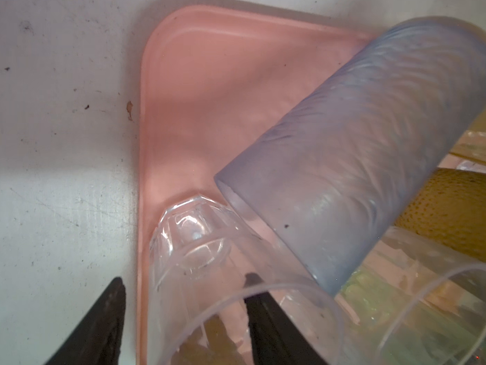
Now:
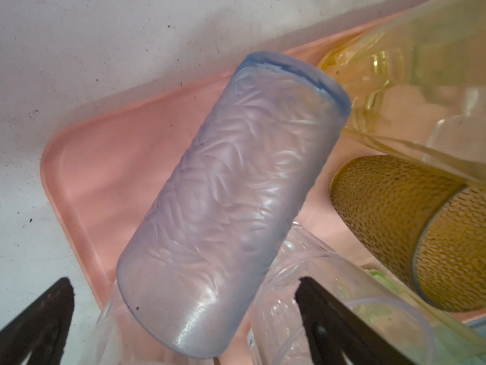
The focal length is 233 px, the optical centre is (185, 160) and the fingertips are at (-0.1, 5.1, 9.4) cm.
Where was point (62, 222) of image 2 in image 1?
[142, 122]
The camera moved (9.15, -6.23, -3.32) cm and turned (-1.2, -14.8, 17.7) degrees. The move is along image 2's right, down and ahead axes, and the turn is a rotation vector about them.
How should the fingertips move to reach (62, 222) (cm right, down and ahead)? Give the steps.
In image 1: (142, 122)
Lens distortion: small
Corrected for the turn = (142, 122) rotated by (1.2, 14.8, -17.7) degrees = (192, 123)
Parallax in x = 192 − 62 = 130 px
Pixels from centre = 192 − 185 = 7 px
Depth = (focal length × move right − pixels from centre × move ahead) ÷ parallax = (233 × 9.15 − 7 × (-3.32)) ÷ 130 = (2131.95 − (-23.24)) ÷ 130 = 2155.19 ÷ 130 = 16.6 cm
Right of the camera ≈ -8.8 cm
Down from the camera ≈ 4.1 cm
From the fingertips = (right, down, depth) − fingertips = (-8.8, 4.1, 16.6) − (-0.1, 5.1, 9.4) = (-8.7, -1.0, 7.2) cm
Between the fingers? no
